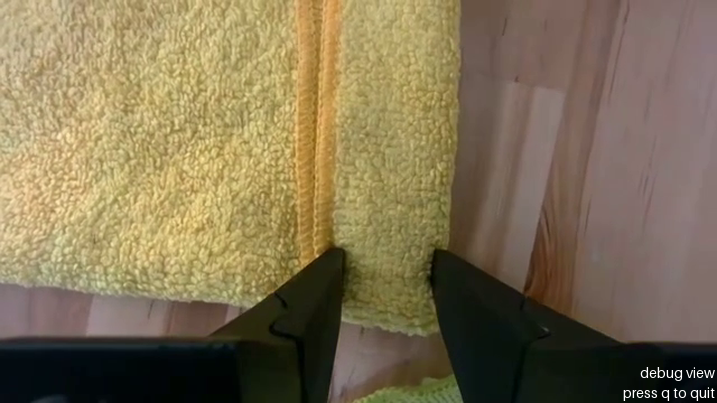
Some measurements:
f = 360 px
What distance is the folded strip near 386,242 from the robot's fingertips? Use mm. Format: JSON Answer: {"answer_mm": 13}
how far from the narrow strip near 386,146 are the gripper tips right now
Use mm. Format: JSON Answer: {"answer_mm": 37}
